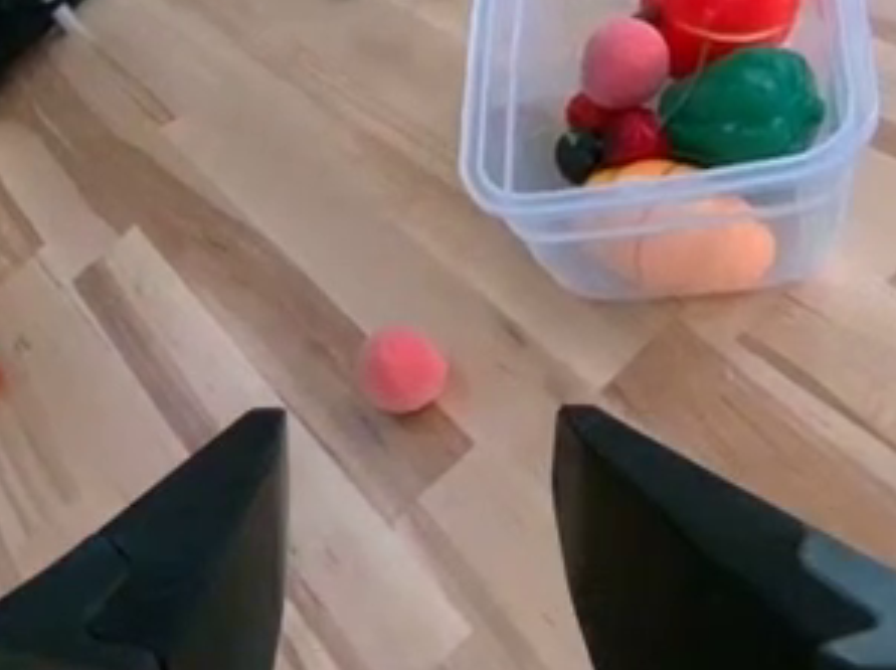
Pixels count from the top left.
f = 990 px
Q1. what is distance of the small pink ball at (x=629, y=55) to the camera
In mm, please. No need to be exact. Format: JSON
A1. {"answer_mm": 367}

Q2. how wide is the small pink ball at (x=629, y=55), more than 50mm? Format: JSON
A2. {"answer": false}

